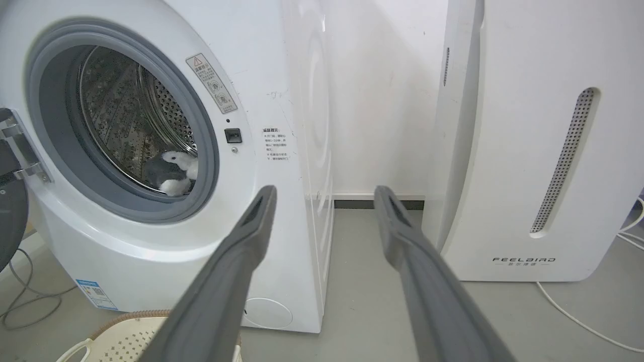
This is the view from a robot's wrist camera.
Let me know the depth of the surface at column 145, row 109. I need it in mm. Somewhere near 748mm.
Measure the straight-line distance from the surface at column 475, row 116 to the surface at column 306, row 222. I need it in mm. ~363mm
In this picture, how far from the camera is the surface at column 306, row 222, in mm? Close to 397mm.
